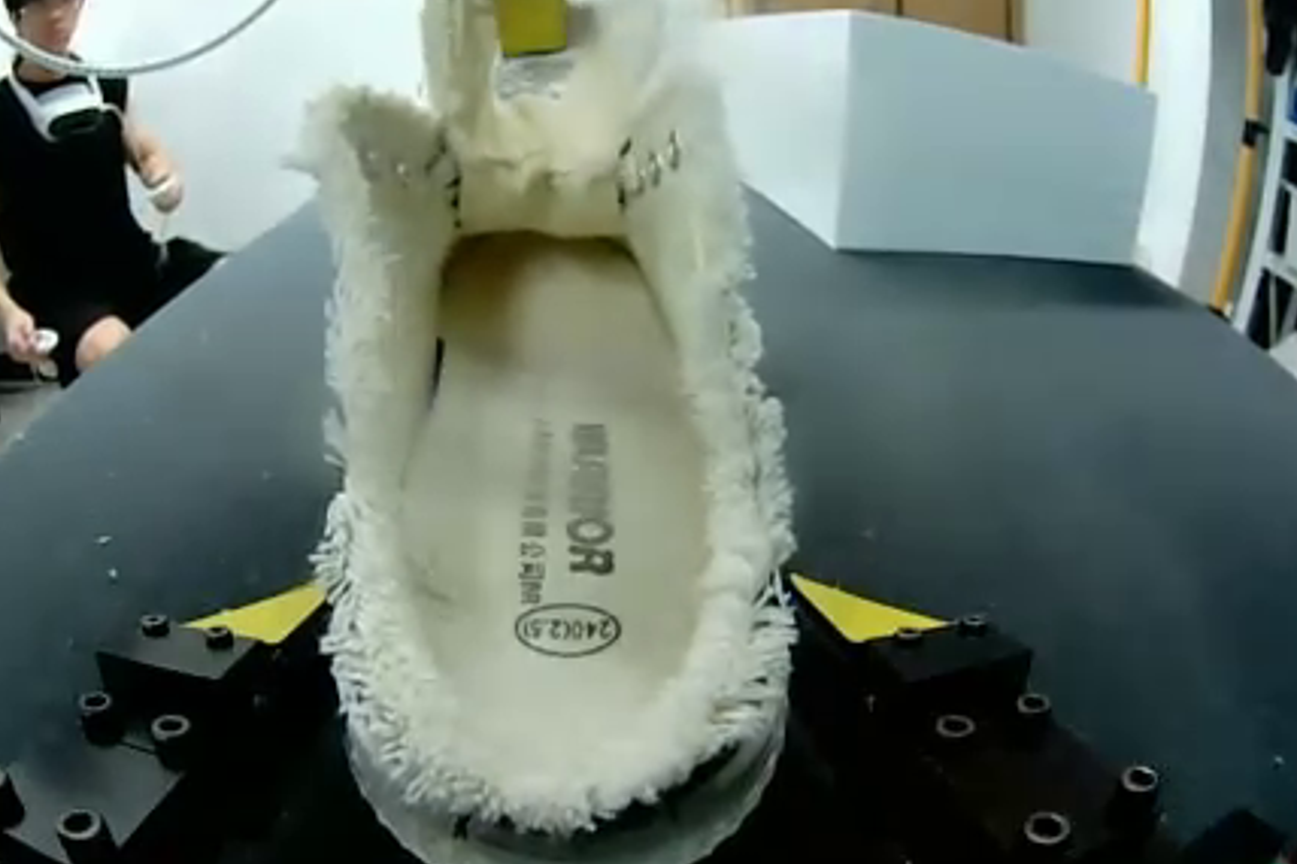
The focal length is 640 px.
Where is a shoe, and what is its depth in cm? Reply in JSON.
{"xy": [556, 547], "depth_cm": 11.7}
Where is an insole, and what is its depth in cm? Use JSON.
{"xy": [556, 462], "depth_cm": 13.6}
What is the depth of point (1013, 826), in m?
0.040
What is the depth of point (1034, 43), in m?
1.154
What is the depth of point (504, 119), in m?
0.185
